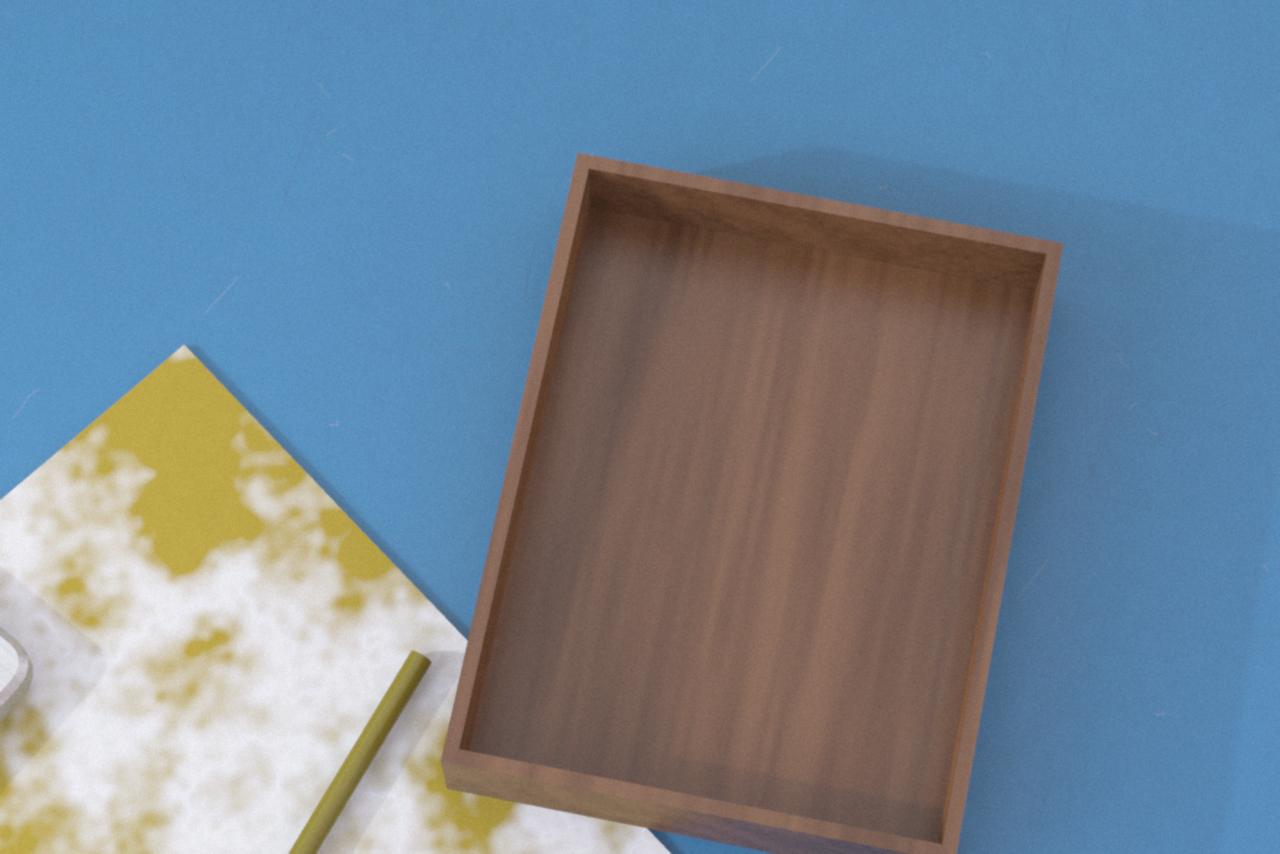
Estimate the distance from the camera to the point at 1003,55. [metres] Leave out the unit.
0.947
What's the 3D distance the tray at 755,517 to the point at 1003,55, in metres? Leave out the unit.
0.147
In this image, is the tray at 755,517 over 0.44 meters away from the camera?
yes
i need the depth for the point at 572,641
[metres] Leave out the unit.
0.890
Could you estimate how far the point at 1006,205 is from the camera, in metres? Leave out the unit.
0.933
The point at 742,271 is how far from the point at 590,320, in metres? Leave out the unit.
0.041
Along the viewing direction, how far away is the point at 978,375, in metres? Leave out the unit.
0.913
